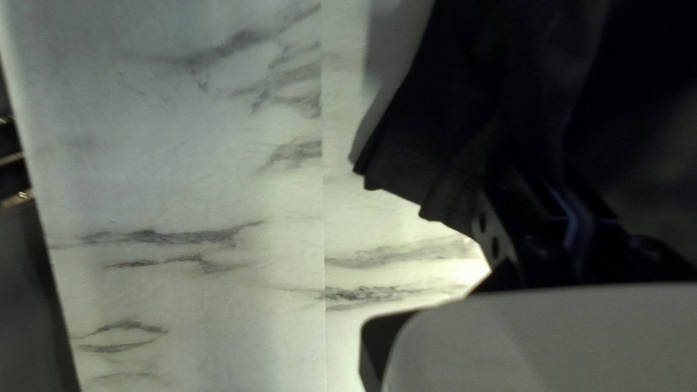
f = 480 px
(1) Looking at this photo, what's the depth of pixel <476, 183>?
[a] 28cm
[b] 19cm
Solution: [b] 19cm
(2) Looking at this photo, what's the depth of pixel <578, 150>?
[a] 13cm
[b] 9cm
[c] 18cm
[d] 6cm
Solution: [c] 18cm
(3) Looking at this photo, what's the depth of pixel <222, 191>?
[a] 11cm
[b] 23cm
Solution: [b] 23cm
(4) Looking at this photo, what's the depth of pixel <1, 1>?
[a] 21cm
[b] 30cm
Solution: [a] 21cm
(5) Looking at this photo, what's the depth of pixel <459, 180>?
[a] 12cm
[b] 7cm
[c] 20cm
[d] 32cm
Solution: [c] 20cm
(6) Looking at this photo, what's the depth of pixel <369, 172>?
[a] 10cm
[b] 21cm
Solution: [b] 21cm
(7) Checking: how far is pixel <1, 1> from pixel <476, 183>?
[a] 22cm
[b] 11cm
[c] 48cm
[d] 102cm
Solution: [a] 22cm
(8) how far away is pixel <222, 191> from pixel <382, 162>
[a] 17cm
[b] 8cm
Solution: [b] 8cm
